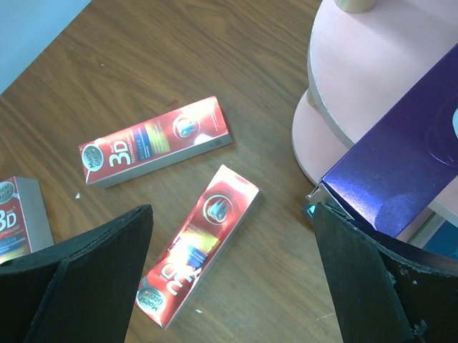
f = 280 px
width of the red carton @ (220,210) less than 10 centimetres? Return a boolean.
true

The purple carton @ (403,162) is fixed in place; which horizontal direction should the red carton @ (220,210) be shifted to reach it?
right

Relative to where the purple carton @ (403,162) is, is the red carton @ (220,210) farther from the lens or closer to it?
farther

